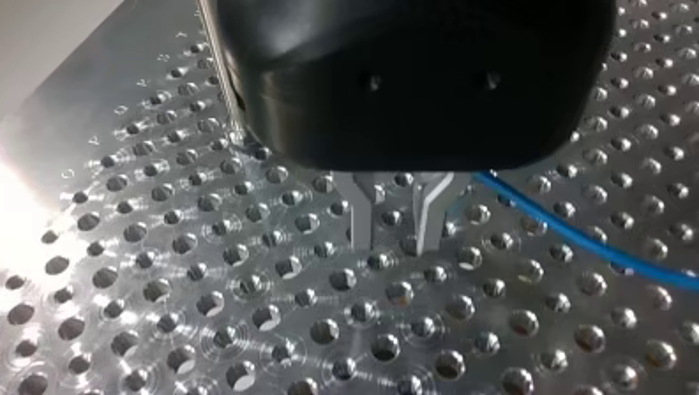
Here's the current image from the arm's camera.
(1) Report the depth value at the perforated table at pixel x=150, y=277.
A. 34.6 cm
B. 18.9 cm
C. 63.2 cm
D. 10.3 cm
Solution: B
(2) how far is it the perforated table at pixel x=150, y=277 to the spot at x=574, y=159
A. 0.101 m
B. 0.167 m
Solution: B
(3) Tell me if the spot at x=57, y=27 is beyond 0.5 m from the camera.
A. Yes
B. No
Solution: B
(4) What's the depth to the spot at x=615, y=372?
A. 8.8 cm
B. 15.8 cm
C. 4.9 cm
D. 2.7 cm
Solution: B
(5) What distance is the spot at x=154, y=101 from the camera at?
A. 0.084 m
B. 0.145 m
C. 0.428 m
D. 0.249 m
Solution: D
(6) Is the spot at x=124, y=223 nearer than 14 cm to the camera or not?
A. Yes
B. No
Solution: B
